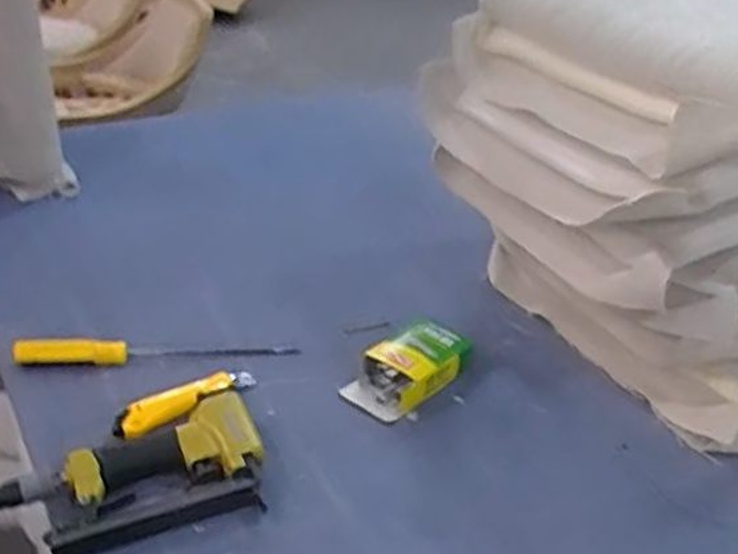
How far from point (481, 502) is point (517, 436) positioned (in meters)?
0.118

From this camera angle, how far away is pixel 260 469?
0.759 m

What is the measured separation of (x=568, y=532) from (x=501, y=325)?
0.359 meters

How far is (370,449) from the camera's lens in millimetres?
837

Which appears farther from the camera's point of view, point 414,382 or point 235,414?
point 414,382

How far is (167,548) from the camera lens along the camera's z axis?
27.17 inches

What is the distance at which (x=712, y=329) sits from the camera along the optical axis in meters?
0.818

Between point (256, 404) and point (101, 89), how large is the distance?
6.410 feet

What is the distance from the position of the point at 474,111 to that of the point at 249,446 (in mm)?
485

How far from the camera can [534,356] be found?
1.018 meters

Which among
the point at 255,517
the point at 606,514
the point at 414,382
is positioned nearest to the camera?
the point at 255,517

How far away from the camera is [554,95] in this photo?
84.6 centimetres

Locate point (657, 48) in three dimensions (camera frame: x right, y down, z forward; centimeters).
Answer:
(28.4, -22.5, 80.6)

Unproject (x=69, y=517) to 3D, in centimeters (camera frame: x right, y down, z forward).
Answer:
(-26.3, 21.2, 72.2)

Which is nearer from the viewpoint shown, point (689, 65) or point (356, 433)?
point (689, 65)

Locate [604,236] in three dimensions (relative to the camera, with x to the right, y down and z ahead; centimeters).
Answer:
(22.9, -4.0, 79.9)

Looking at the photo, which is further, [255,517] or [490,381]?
[490,381]

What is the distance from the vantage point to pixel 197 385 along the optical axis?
34.01 inches

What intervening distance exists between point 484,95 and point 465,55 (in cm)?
6.6

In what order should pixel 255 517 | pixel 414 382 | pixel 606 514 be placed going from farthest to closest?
pixel 414 382
pixel 606 514
pixel 255 517

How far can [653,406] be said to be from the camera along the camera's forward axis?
3.055 ft

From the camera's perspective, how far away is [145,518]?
2.309 feet

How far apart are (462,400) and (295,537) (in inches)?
11.29
